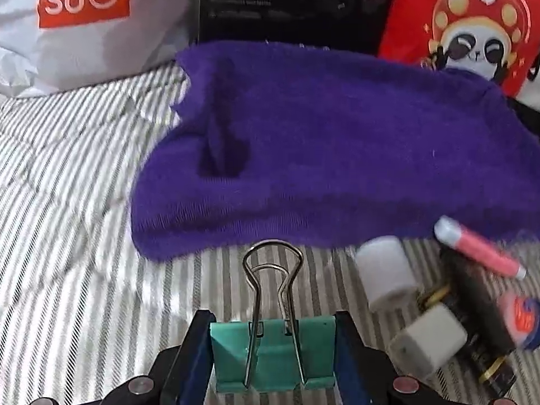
Which has the larger distance to the camera, the small blue jar or the teal binder clip?
the small blue jar
For this image, determine the depth of the white plug. (in mm)
145 mm
Please report the distance between the lens and the black tube near 478,308. (in mm)
165 mm
I need to know which of the pink tube near 481,247 and the white roll is farther from the camera.
the pink tube
Measure the width of the white roll from the image. (in mm)
27 mm
Measure how far the black tube near 478,308 and the small blue jar near 524,320 are from each other. (in mm)
37 mm
